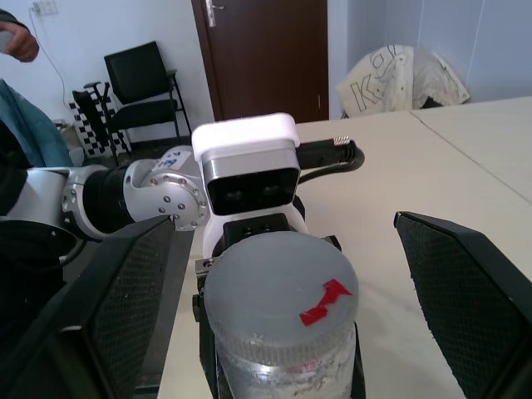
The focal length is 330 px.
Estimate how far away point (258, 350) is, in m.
0.075
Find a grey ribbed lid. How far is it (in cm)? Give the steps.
Position in the image: (268, 278)
Opposite edges: (204, 298), (357, 298)
Size in pixels = 357 - 204 = 153 px
True size: about 4.0 cm
Distance from the camera = focal length * true size / size in pixels = 330 * 4.0 / 153 = 8.6 cm
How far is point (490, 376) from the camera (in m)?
0.062
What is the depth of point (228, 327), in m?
0.079
